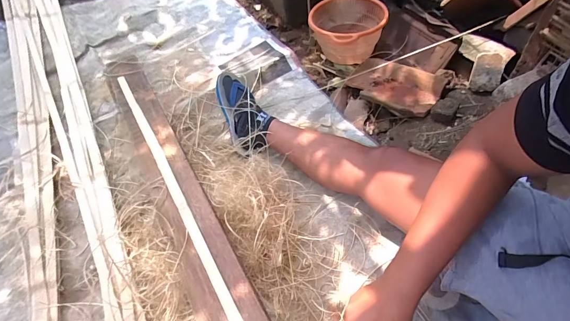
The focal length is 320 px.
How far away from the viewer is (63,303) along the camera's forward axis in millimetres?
743

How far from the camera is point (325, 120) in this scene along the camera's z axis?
977mm

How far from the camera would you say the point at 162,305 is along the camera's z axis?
0.65 metres

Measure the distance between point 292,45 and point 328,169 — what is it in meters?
0.65

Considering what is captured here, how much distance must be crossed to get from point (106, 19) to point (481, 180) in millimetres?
1428

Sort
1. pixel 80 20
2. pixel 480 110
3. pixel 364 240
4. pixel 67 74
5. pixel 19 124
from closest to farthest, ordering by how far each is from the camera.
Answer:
pixel 364 240, pixel 480 110, pixel 19 124, pixel 67 74, pixel 80 20

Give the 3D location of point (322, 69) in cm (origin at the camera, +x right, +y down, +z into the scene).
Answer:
(13.5, -31.3, 111.6)

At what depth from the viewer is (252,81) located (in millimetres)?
1058

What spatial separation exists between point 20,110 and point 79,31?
0.40m

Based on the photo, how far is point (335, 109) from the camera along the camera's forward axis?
0.98 metres

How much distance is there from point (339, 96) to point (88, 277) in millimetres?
829

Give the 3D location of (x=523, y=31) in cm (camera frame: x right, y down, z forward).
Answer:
(63.9, -34.5, 82.4)

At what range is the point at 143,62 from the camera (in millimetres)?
1207

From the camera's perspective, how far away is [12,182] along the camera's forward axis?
973mm

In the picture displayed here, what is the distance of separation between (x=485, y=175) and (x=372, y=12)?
884 mm

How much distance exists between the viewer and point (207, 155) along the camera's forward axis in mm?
905

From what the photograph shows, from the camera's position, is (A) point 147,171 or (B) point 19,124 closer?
(A) point 147,171

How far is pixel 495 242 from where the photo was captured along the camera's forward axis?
1.490 ft

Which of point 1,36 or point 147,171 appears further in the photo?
point 1,36

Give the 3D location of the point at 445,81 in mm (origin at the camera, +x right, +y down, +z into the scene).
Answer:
(472, -230, 920)

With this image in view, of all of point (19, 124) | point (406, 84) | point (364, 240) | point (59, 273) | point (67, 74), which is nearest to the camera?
point (364, 240)

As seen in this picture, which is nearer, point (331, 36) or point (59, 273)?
point (59, 273)

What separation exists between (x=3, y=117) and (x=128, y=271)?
2.516ft
